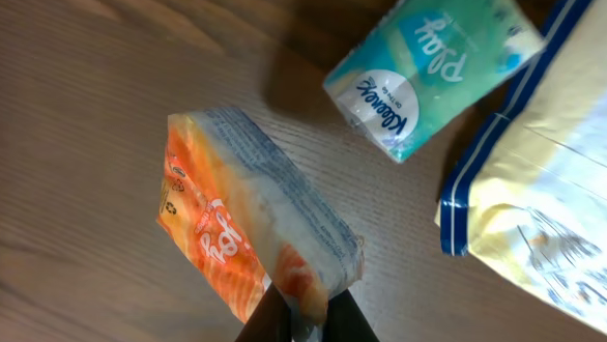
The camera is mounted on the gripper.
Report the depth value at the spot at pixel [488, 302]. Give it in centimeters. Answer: approximately 20.4 centimeters
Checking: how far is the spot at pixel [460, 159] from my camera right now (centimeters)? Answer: approximately 16.7 centimeters
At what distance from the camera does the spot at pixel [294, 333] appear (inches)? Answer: approximately 3.0 inches
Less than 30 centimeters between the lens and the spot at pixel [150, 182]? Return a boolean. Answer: true
